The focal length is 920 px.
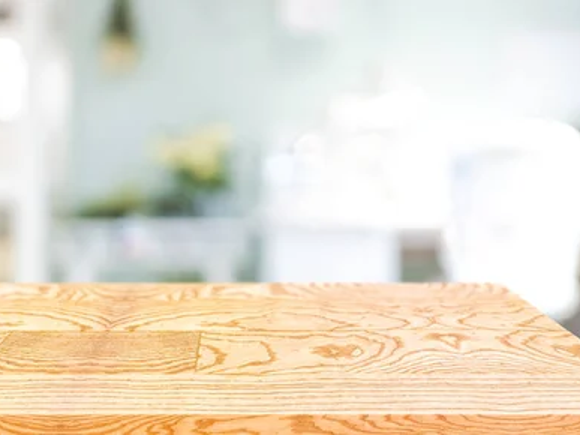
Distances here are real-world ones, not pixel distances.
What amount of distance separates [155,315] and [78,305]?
5.7 inches

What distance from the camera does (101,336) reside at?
118 centimetres

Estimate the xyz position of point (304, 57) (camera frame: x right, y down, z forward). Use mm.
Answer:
(68, -734, 4236)

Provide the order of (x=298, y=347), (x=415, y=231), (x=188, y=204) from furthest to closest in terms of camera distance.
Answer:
(x=188, y=204) > (x=415, y=231) > (x=298, y=347)

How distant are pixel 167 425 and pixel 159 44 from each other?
353 cm

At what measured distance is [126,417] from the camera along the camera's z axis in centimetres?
88

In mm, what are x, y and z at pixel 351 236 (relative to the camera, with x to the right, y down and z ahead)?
(234, 72, 3525)

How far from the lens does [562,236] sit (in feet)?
10.4

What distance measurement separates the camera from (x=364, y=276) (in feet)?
11.6

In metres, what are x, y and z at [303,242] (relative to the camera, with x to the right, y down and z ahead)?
(0.05, 0.10, 3.55)

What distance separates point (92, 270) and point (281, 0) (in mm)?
1496

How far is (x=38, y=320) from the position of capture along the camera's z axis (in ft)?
4.17

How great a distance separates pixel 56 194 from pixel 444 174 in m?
1.76

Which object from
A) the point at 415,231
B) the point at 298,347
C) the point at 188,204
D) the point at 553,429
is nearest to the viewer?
the point at 553,429

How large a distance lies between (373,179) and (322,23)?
2.61ft

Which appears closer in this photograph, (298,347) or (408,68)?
(298,347)

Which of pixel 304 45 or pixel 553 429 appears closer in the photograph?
pixel 553 429

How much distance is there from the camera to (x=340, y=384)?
976 millimetres

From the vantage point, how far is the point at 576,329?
3660mm

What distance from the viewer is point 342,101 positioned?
4.20 m

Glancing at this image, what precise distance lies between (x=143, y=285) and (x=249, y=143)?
2.70 metres

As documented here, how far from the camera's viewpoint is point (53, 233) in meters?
4.03
